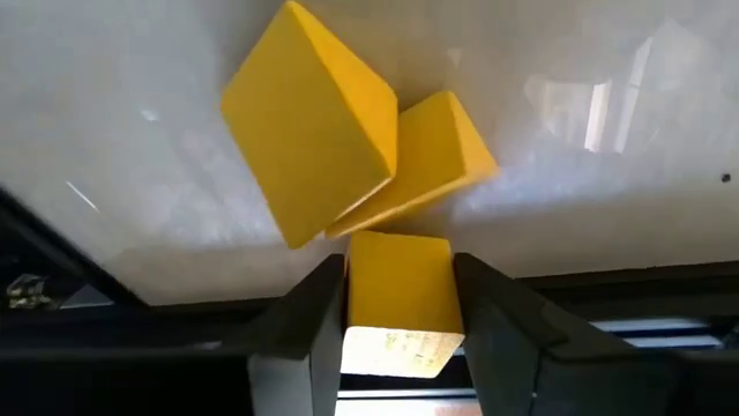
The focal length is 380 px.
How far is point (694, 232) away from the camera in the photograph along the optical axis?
108mm

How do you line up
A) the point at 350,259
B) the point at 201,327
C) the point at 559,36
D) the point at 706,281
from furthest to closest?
the point at 201,327 → the point at 706,281 → the point at 350,259 → the point at 559,36

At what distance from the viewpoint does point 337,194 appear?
0.07 metres

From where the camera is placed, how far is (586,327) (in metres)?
0.06

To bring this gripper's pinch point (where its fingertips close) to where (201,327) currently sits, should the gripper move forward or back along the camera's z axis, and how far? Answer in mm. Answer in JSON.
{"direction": "forward", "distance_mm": 44}

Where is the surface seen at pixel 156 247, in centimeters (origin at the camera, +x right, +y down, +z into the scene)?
(-8.0, 1.5, 14.1)

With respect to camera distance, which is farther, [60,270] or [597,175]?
[60,270]

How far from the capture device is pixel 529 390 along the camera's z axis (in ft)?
0.22

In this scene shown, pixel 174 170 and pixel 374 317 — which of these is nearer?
pixel 374 317

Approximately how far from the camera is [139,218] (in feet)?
0.42

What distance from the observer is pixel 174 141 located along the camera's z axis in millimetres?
103

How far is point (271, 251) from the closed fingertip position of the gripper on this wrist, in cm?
5.2

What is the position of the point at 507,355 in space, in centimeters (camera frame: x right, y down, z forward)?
(2.8, 2.9, 7.4)

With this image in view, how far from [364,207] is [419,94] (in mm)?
30

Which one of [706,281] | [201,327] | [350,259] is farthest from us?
[201,327]

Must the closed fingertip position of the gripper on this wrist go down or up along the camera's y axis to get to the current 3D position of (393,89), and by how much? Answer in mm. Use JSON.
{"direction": "up", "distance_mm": 45}

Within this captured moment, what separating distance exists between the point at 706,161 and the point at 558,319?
0.06m

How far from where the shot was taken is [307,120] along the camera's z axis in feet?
0.23

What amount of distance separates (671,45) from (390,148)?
0.06 meters

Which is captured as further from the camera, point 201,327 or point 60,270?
point 201,327

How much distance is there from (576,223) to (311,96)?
87 millimetres

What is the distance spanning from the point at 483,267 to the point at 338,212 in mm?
42

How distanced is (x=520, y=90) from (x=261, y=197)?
7.7cm

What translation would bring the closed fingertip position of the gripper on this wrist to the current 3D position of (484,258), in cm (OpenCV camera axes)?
(2.9, -0.2, 1.6)

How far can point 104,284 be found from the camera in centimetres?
14.5

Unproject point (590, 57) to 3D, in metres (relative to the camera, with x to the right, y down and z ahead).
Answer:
(0.045, -0.030, 0.075)

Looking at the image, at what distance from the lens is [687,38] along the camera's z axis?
0.233 ft
